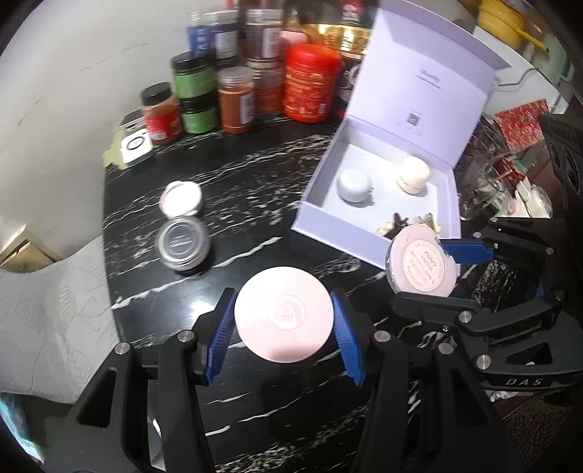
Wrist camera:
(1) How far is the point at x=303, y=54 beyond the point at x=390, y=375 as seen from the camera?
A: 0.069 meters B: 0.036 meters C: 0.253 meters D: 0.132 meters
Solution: C
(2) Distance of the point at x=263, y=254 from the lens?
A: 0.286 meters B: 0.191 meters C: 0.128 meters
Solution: A
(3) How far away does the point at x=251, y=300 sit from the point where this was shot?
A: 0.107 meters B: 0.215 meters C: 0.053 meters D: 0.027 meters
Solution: A
